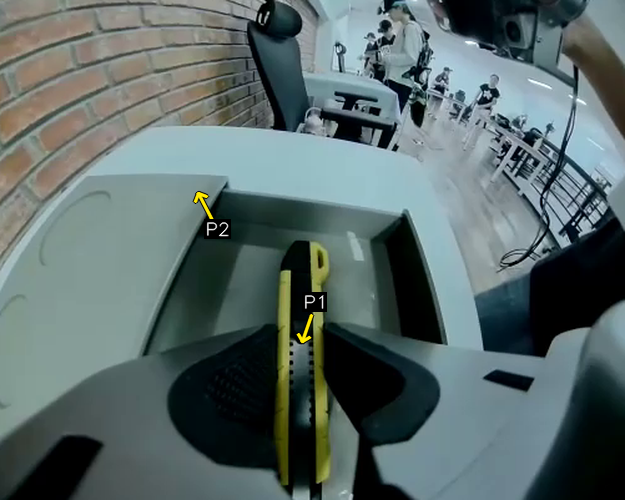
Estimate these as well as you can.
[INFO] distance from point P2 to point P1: 12 centimeters
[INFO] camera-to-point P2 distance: 11 centimeters
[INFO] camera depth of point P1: 10 centimeters
